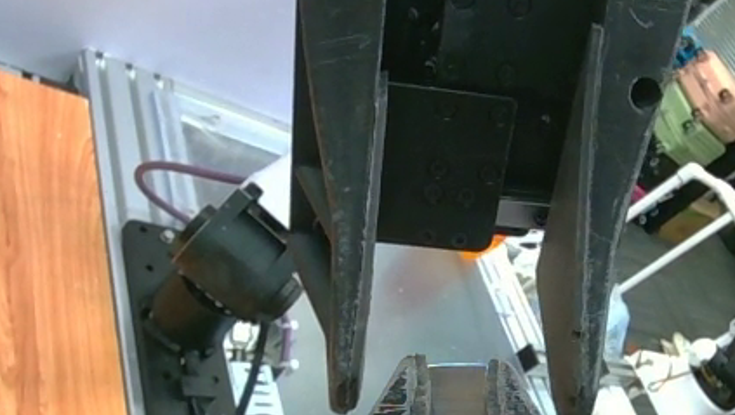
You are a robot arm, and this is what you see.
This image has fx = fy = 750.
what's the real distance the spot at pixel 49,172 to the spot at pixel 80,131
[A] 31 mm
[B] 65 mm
B
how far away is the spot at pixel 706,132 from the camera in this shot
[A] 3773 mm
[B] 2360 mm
A
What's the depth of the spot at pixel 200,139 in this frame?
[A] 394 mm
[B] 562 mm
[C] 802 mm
C
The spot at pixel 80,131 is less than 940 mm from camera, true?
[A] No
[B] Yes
B
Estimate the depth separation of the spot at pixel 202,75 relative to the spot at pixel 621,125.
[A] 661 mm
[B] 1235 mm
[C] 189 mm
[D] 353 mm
A
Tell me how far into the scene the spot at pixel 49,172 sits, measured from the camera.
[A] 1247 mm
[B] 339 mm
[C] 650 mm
C
